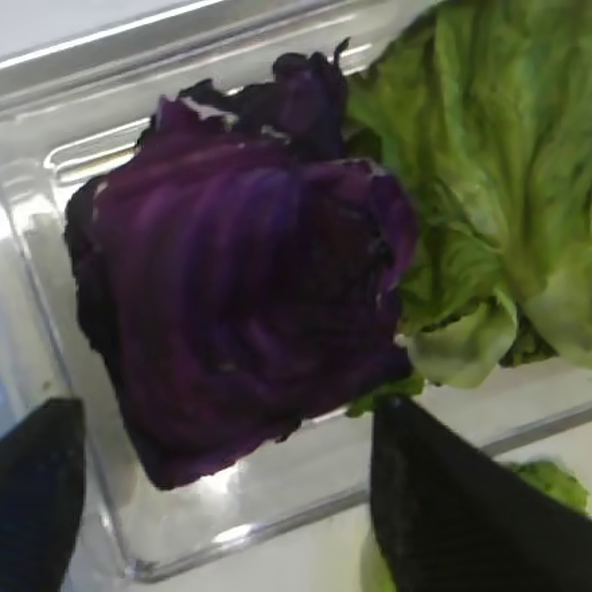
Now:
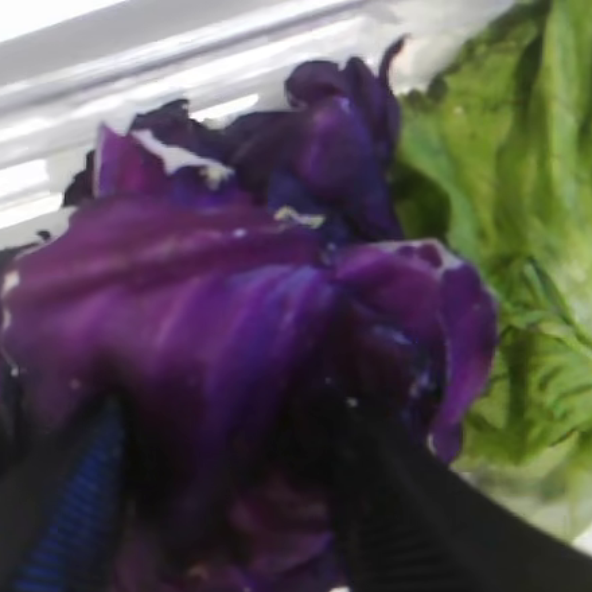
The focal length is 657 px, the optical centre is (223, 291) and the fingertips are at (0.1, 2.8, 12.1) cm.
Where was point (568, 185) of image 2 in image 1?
[457, 128]
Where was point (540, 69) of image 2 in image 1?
[433, 54]
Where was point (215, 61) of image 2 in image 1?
[230, 52]
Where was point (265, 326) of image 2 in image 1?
[259, 205]
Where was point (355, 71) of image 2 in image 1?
[317, 60]
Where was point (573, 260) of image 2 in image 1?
[466, 179]
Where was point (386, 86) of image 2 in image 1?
[338, 69]
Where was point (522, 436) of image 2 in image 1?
[439, 300]
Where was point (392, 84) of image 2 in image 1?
[342, 68]
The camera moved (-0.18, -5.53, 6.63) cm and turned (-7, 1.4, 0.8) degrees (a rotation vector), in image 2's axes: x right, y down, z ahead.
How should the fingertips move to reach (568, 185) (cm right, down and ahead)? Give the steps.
Match in image 1: (457, 128)
Lens distortion: small
With the camera's turn undone = (457, 128) rotated by (7, -1.4, -0.8) degrees = (445, 38)
Disparity in y = 38 - 185 = -147 px
Pixels from centre = 38 - 291 = -253 px
Depth = (focal length * move down - pixels from centre * move ahead) / disparity = (657 * (-5.53) - (-253) * 6.63) / (-147) = (-3633.21 - (-1677.39)) / (-147) = -1955.82 / (-147) = 13.3 cm
Right of the camera = (x - centre x) * depth / focal length = (568 - 223) * 13.3 / 657 = 7.0 cm
Down from the camera = (y - centre y) * depth / focal length = (185 - 291) * 13.3 / 657 = -2.1 cm
From the fingertips = (right, down, depth) - fingertips = (7.0, -2.1, 13.3) - (0.1, 2.8, 12.1) = (6.9, -4.9, 1.2) cm
Would the fingertips close on that exact spot? no
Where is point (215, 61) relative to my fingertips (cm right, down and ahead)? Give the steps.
Match in image 1: (230, 52)
Lens distortion: small
With the camera's turn undone = (230, 52) rotated by (7, -1.4, -0.8) degrees = (210, -44)
Disparity in y = -44 - 61 = -105 px
Pixels from centre = -44 - 291 = -335 px
Depth = (focal length * move down - pixels from centre * move ahead) / disparity = (657 * (-5.53) - (-335) * 6.63) / (-105) = (-3633.21 - (-2221.05)) / (-105) = -1412.16 / (-105) = 13.4 cm
Right of the camera = (x - centre x) * depth / focal length = (215 - 223) * 13.4 / 657 = -0.2 cm
Down from the camera = (y - centre y) * depth / focal length = (61 - 291) * 13.4 / 657 = -4.7 cm
From the fingertips = (right, down, depth) - fingertips = (-0.2, -4.7, 13.4) - (0.1, 2.8, 12.1) = (-0.3, -7.5, 1.3) cm
Would the fingertips close on that exact spot? no
